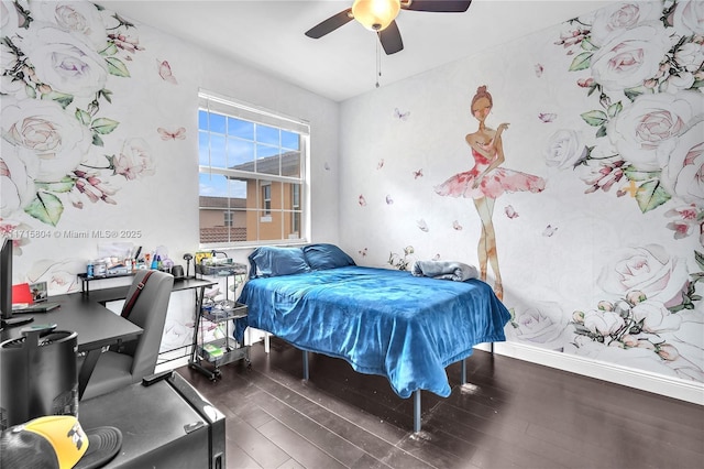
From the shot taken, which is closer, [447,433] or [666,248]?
[447,433]

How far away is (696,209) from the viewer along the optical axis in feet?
7.60

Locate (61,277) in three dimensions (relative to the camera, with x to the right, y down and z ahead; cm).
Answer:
(-204, 30, 235)

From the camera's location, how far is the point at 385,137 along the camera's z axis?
4.00 meters

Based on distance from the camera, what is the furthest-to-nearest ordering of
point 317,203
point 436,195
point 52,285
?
point 317,203 → point 436,195 → point 52,285

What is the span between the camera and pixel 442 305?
226 cm

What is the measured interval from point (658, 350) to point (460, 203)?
1887 mm

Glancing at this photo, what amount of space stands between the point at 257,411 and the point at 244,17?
2.91 metres

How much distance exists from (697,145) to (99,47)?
4334mm

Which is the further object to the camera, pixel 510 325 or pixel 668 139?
pixel 510 325

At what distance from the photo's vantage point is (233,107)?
3352 millimetres

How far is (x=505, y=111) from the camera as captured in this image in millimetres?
3094

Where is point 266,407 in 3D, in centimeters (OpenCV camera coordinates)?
(-57, 116, 224)

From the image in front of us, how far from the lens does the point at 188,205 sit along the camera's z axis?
3006mm

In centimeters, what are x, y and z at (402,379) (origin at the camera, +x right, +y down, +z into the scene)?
(29, 83, 191)

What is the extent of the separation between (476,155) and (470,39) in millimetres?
1025

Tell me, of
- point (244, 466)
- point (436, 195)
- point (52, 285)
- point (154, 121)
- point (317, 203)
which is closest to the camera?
point (244, 466)

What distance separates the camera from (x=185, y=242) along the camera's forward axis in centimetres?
299

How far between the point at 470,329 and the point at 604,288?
3.88 feet

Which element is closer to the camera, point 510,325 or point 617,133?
point 617,133

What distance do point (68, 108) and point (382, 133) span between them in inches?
115

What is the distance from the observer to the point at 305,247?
3.92 metres

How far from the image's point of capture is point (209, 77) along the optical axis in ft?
10.3
